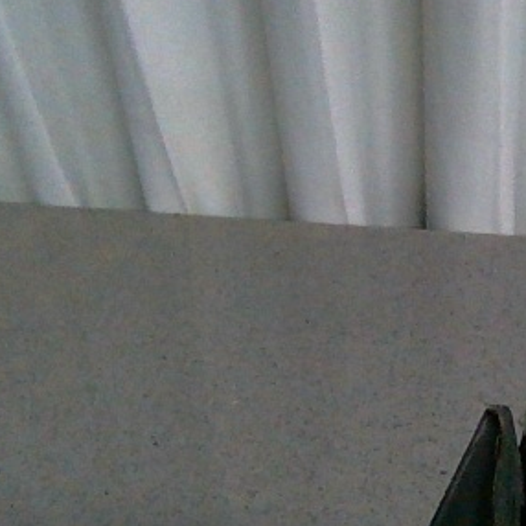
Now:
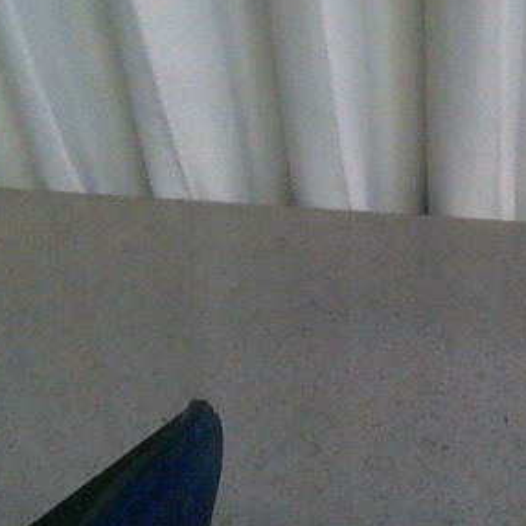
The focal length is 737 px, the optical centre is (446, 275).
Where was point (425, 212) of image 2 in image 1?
[423, 226]
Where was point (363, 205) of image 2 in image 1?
[360, 218]
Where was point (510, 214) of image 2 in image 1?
[509, 228]
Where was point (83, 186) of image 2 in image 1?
[77, 200]
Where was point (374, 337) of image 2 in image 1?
[371, 356]
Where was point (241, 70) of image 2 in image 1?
[237, 83]
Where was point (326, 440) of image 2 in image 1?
[322, 465]
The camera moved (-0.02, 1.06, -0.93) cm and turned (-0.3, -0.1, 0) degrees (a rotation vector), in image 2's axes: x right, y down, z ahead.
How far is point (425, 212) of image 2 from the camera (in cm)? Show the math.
Same point in image 1: (423, 226)
Lens distortion: small
With the camera's turn undone = (423, 226) rotated by (0.3, 0.1, 0) degrees = (424, 222)
Shift in y = 222 - 212 = 10 px
Pixels from centre = 222 - 275 = -53 px
Depth = (focal length * move down - pixels from centre * move ahead) / shift = (737 * 1.06 - (-53) * (-0.93)) / 10 = (781.22 - 49.29) / 10 = 731.93 / 10 = 73.2 cm
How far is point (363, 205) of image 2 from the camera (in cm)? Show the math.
Same point in image 1: (360, 218)
Lens distortion: small
With the camera's turn undone = (360, 218) rotated by (0.3, 0.1, 0) degrees = (361, 214)
Shift in y = 214 - 205 = 9 px, too small to triangulate
Depth: about 72.3 cm
